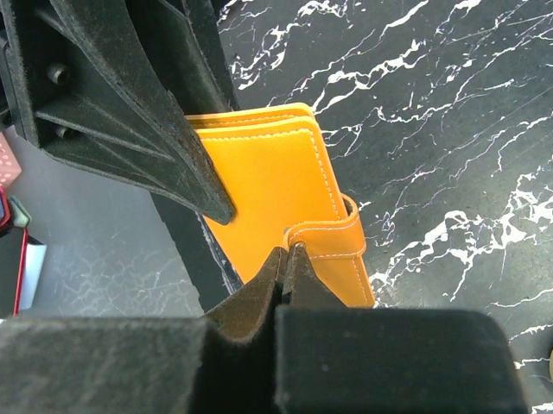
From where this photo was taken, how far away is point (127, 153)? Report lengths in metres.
Point (127, 153) sits about 0.159 metres away.
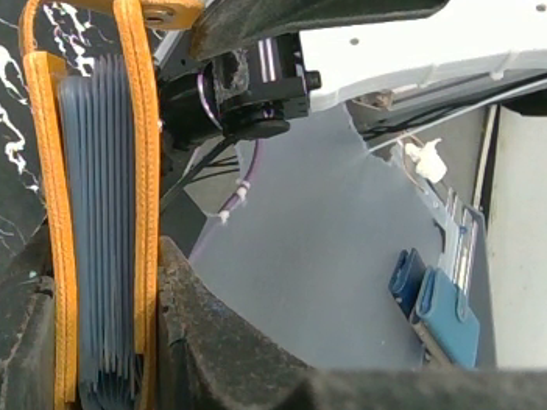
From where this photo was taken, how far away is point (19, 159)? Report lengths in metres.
Point (19, 159) sits about 0.462 metres away.
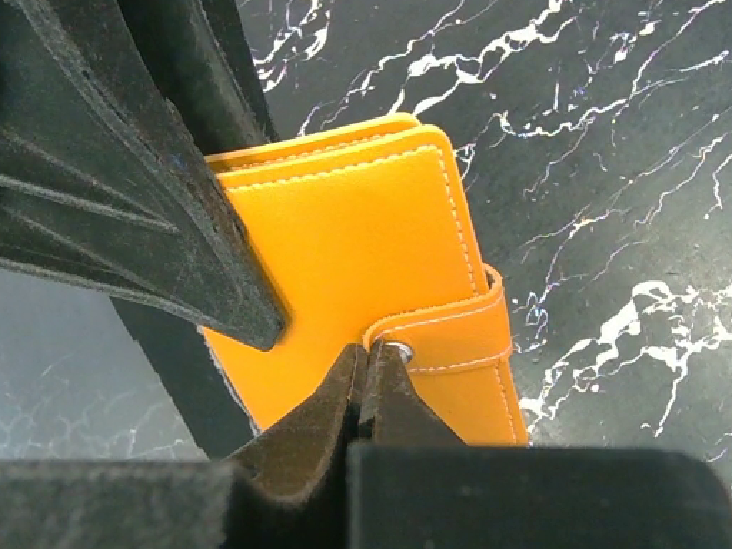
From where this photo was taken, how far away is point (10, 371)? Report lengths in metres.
Point (10, 371) sits about 0.577 metres away.
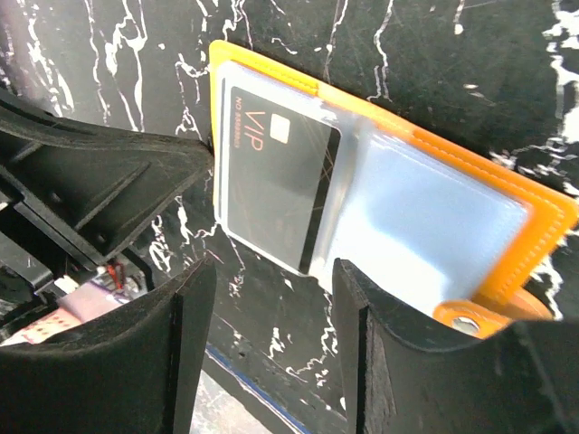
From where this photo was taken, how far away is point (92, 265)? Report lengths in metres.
Point (92, 265) sits about 0.196 metres away.
